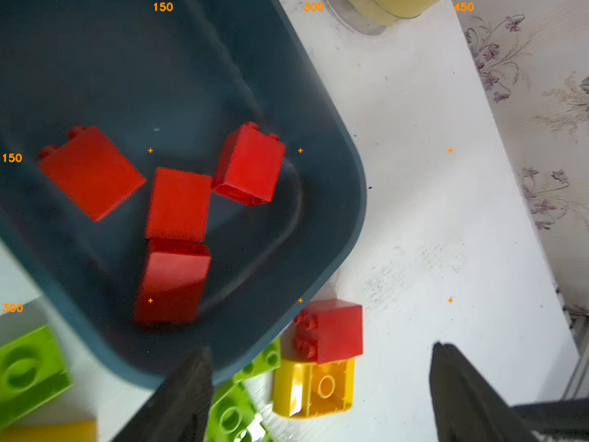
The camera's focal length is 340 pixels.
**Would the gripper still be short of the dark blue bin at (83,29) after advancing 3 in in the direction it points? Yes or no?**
yes

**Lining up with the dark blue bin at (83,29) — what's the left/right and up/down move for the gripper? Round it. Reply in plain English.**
To point right at the dark blue bin at (83,29), I need to shift 5 in left and 3 in up.

